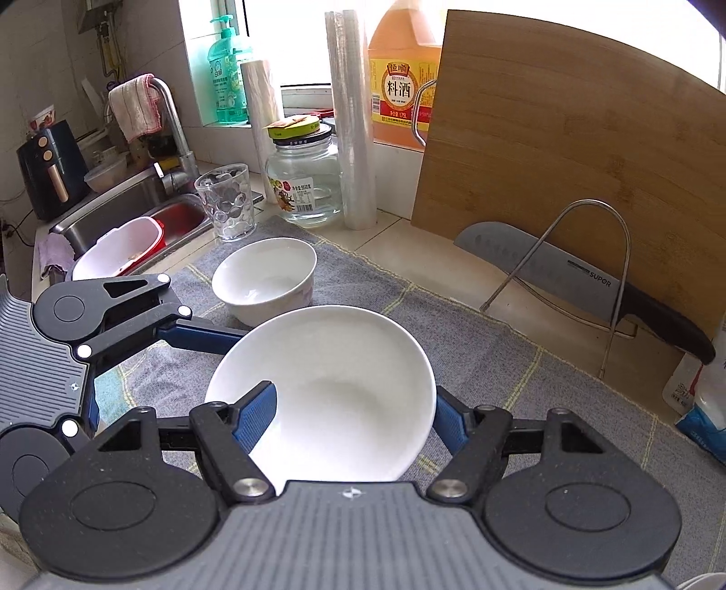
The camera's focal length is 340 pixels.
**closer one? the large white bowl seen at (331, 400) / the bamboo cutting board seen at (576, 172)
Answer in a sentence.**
The large white bowl is in front.

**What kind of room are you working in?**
I am working in a kitchen, by a counter with a sink.

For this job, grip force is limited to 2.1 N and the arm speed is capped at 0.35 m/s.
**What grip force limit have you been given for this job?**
My grip force is limited to 2.1 N.

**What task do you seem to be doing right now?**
Handling white bowls

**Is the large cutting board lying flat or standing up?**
The cutting board is standing upright.

